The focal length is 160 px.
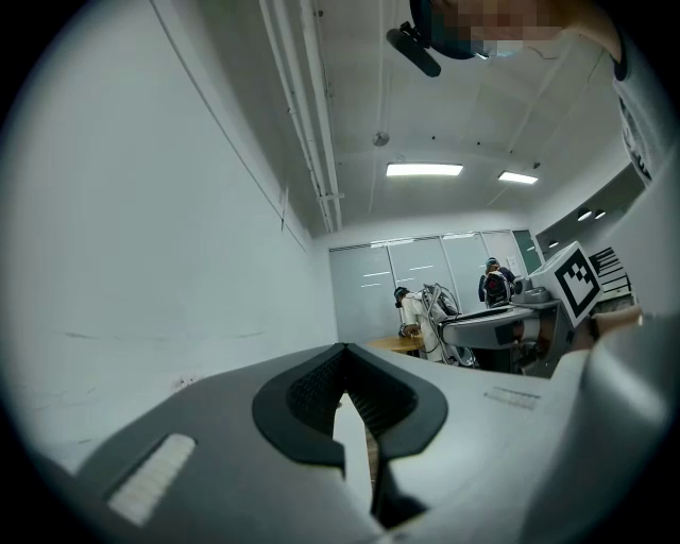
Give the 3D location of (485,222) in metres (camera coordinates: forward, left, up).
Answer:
(2.899, -3.311, 1.083)

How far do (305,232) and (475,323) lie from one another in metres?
2.493

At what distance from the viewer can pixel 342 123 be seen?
1.819 m

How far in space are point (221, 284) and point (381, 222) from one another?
2.824m

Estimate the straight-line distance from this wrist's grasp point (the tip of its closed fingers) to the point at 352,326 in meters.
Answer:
2.515

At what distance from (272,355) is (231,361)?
0.403 m

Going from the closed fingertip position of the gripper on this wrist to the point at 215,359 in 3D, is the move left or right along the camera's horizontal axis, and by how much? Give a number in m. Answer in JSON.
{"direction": "left", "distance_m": 0.539}

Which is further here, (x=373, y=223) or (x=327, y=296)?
(x=373, y=223)

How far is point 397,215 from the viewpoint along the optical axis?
2982 mm

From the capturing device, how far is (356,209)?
303.1cm

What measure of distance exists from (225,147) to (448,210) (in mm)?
3817

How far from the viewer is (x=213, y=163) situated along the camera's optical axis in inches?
23.71

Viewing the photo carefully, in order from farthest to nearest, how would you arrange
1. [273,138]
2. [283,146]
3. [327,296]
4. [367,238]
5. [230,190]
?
[367,238]
[327,296]
[283,146]
[273,138]
[230,190]

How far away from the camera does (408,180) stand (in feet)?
9.463

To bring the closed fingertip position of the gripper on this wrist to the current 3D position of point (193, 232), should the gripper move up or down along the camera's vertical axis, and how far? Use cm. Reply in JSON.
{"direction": "up", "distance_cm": 20.8}

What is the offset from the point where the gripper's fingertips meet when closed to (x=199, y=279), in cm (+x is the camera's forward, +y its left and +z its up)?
(42.4, 58.7, 1.1)

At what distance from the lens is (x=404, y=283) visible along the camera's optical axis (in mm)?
2643

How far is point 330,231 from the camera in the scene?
286.0 centimetres

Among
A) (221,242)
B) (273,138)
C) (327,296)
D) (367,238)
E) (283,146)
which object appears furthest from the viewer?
(367,238)

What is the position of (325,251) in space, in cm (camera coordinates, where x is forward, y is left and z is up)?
(280.8, 26.8, 32.3)

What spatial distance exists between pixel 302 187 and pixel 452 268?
3.086m

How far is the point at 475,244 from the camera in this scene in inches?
110.13

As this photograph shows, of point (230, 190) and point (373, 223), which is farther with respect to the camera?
point (373, 223)

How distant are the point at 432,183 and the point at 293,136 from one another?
9.449 feet

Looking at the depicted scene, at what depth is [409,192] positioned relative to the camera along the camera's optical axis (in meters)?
3.071

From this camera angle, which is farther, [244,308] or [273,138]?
[273,138]

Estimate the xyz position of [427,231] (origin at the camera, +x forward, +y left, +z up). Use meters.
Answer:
(2.861, -1.680, 0.748)
